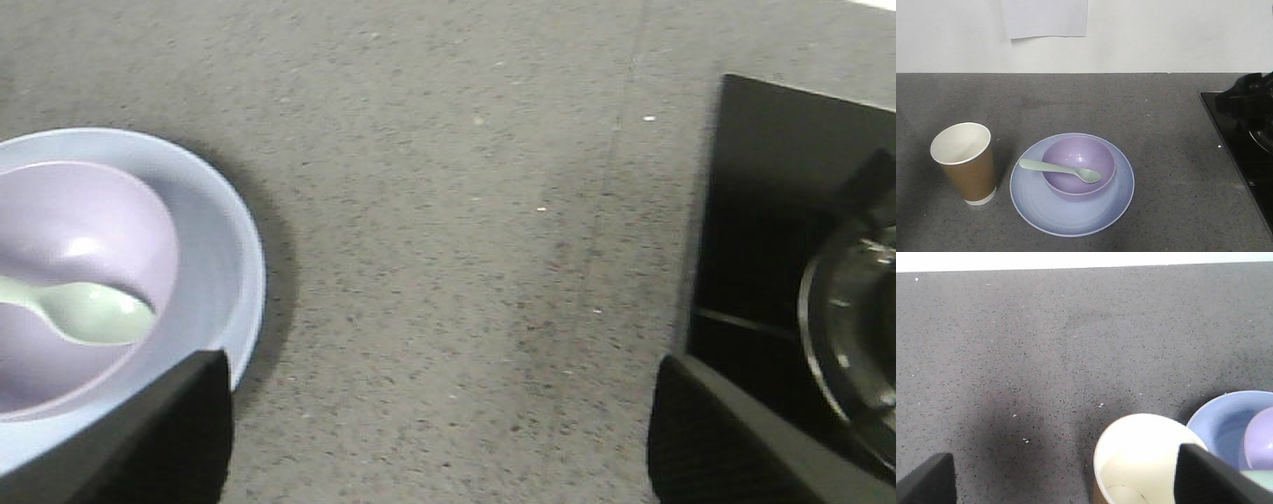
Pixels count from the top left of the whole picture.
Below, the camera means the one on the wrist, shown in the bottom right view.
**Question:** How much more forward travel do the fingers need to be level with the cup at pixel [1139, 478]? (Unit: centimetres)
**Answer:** about 18.0 centimetres

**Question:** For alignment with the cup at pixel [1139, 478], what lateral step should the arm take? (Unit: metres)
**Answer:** 0.076 metres right

